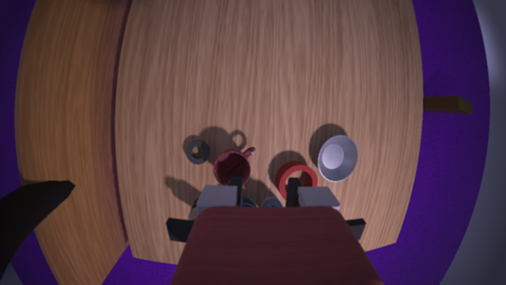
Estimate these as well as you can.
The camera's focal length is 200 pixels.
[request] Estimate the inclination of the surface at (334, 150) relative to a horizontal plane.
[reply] 0 degrees
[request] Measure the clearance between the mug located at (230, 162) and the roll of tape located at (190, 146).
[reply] 2.2 cm
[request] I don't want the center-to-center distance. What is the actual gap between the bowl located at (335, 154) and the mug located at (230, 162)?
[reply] 16.7 cm
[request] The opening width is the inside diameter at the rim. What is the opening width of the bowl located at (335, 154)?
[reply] 12.6 cm
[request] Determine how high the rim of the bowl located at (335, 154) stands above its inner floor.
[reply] 3.4 cm
